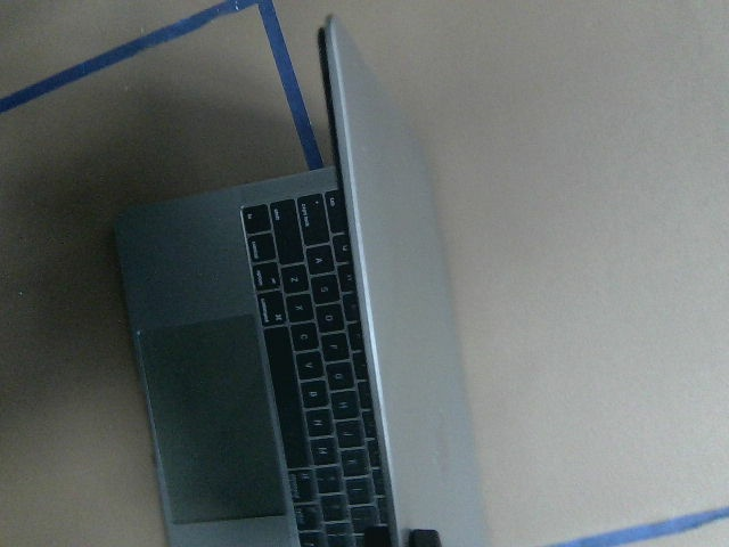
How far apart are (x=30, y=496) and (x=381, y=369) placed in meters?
0.361

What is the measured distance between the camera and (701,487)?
1.047 feet

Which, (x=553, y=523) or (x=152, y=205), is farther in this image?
(x=152, y=205)

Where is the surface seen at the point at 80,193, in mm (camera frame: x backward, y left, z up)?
(-374, 201, 59)

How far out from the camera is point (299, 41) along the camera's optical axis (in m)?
0.345

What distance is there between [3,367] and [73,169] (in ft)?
0.512

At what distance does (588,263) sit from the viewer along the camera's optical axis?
0.324m

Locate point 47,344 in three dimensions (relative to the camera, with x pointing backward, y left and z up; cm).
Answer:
(-38.3, 23.0, -4.9)

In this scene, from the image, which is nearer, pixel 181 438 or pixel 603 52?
pixel 603 52

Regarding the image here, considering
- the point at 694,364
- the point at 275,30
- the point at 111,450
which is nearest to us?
the point at 694,364

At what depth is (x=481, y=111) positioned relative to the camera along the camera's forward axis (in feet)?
1.082

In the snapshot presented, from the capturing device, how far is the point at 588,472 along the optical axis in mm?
329

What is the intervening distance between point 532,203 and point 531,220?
0.011 meters

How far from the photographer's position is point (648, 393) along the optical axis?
321 mm

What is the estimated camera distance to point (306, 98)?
347mm

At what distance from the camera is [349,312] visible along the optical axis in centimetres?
33.8

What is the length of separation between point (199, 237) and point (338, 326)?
0.112 m

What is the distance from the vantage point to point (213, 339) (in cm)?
35.8

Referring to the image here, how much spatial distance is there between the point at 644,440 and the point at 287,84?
31.7 centimetres

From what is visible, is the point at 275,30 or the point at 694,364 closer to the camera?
the point at 694,364

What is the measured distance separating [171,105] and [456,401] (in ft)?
0.883

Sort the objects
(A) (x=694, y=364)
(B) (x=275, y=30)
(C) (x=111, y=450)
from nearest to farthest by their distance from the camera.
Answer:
1. (A) (x=694, y=364)
2. (B) (x=275, y=30)
3. (C) (x=111, y=450)

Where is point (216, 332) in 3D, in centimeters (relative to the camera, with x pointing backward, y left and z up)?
(-35.7, 10.0, -3.7)
